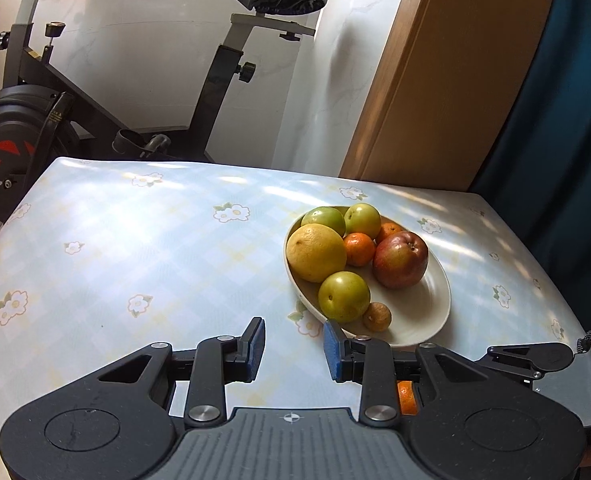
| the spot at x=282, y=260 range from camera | 321 millimetres. |
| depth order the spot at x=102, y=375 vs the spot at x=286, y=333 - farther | The spot at x=286, y=333. |
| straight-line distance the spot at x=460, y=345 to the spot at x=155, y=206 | 395 millimetres. |
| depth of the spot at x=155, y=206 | 339 millimetres. |
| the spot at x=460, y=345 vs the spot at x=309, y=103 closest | The spot at x=460, y=345. |
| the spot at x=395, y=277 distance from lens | 293 millimetres. |
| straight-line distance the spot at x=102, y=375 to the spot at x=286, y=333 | 202 millimetres. |
